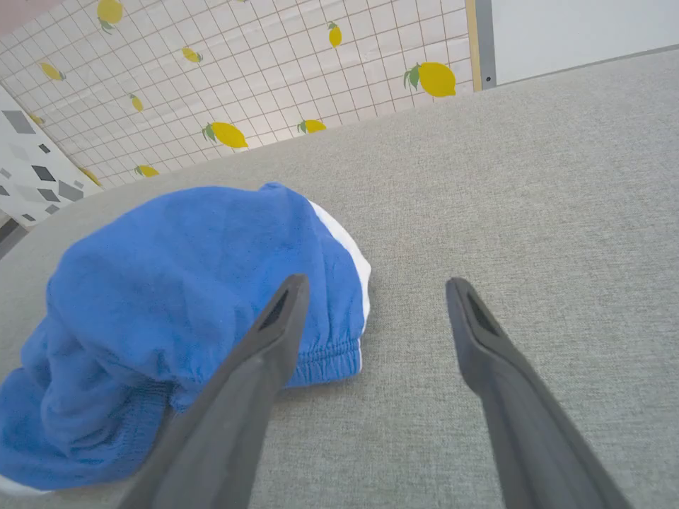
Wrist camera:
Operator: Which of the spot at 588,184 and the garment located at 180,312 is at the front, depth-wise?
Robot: the garment located at 180,312
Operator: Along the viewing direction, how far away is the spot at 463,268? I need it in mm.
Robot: 199 mm
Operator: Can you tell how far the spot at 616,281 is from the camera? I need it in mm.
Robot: 162 mm
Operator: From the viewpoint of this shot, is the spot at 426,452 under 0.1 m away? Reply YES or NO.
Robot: NO
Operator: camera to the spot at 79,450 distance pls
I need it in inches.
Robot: 6.9 in
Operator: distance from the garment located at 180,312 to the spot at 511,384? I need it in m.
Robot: 0.144 m
